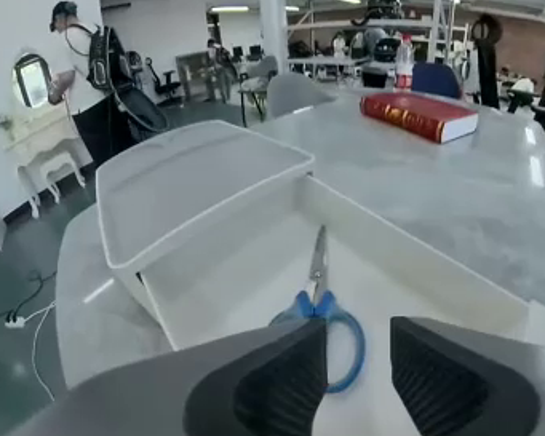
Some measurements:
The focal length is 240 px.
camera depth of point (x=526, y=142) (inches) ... 14
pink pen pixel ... not in frame
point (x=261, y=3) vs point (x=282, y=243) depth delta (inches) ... 92
